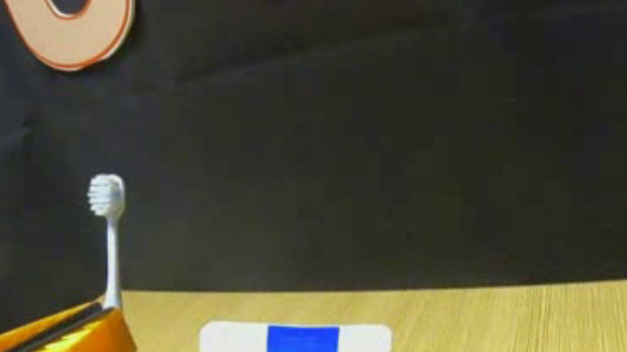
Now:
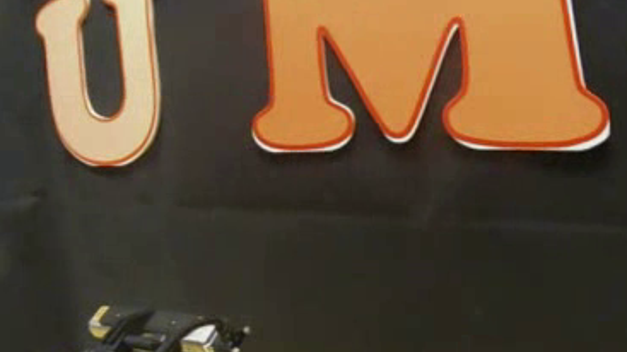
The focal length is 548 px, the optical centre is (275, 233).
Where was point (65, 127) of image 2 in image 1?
[35, 39]
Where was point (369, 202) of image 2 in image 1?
[401, 18]
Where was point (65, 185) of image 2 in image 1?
[53, 102]
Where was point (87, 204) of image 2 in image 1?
[82, 113]
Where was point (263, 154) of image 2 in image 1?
out of view
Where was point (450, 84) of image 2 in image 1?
out of view
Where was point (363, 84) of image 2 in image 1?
out of view
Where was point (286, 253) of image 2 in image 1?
[321, 104]
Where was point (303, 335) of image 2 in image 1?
[364, 195]
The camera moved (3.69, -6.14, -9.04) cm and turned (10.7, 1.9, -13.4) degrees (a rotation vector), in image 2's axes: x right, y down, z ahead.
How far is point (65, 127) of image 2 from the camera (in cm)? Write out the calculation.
Match in image 1: (35, 39)
Lens distortion: too large to triangulate
Depth by eye ≈ 81.6 cm
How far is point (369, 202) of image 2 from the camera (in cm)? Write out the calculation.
Match in image 1: (401, 18)
Lens distortion: too large to triangulate
Depth by eye ≈ 57.8 cm
